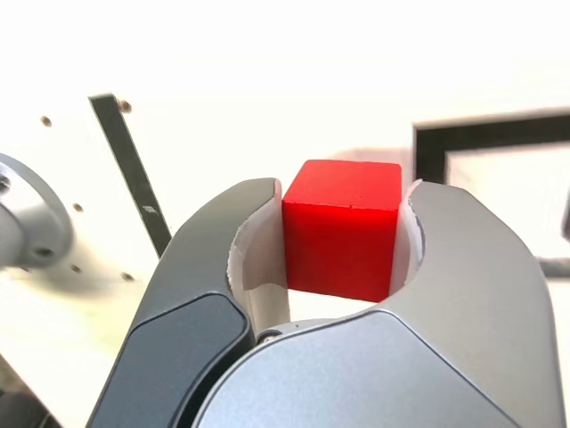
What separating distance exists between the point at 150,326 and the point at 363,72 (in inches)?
6.19

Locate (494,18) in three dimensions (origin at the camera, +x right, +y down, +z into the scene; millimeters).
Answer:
(94, -87, 153)

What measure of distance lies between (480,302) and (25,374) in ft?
1.778

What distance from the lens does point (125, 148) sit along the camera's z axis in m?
0.229

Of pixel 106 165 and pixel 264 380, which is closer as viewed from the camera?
pixel 264 380

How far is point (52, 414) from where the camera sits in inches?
18.72

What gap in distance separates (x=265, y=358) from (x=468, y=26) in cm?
17.1

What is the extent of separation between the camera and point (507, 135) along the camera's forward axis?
6.94 inches

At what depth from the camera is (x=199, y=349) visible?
6.5cm

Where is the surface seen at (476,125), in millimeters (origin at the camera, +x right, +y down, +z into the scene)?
(100, -46, 177)

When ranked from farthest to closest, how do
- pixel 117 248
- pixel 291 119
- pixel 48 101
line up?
pixel 117 248 → pixel 48 101 → pixel 291 119

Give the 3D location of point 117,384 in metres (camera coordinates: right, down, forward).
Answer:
(-0.029, 0.030, 0.061)

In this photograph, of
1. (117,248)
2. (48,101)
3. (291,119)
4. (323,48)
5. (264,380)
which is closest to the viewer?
(264,380)

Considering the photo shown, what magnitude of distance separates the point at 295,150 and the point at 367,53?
0.064 m

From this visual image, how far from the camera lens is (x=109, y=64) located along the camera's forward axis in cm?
20.1

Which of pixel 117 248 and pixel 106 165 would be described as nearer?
pixel 106 165

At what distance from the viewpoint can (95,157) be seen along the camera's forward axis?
9.35 inches

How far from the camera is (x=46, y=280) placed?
32.2 cm

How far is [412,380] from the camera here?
53 millimetres

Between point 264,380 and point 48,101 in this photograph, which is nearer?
point 264,380

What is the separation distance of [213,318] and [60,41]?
213mm

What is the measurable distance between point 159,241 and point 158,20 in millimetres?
151

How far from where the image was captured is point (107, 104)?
0.215 m
